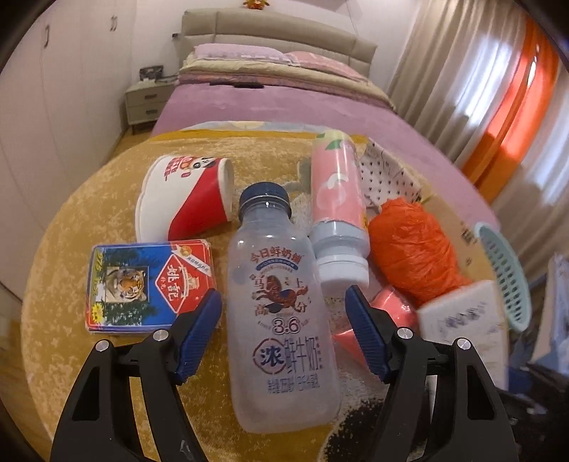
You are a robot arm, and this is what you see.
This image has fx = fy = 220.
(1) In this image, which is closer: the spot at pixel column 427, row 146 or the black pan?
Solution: black pan not found
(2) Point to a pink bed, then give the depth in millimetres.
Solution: column 285, row 103, 972 mm
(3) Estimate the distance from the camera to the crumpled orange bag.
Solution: about 140 mm
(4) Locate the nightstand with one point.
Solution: column 146, row 103
